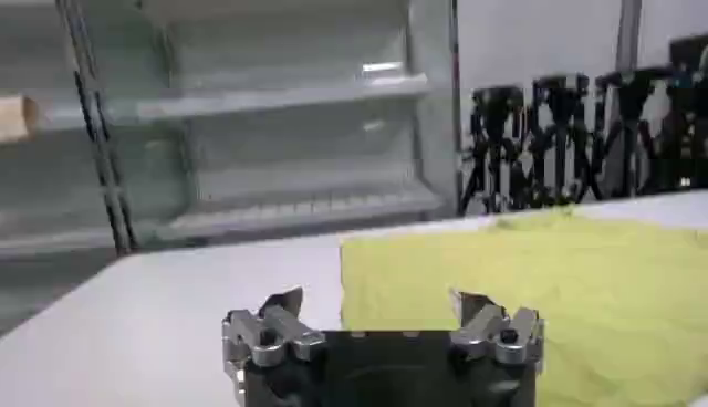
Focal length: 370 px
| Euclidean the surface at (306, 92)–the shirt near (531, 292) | 0.85 m. |
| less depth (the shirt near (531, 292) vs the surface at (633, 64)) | The shirt near (531, 292). |
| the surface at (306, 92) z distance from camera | 1.07 m. |
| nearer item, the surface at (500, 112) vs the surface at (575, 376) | The surface at (575, 376). |
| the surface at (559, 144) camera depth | 1.32 m. |
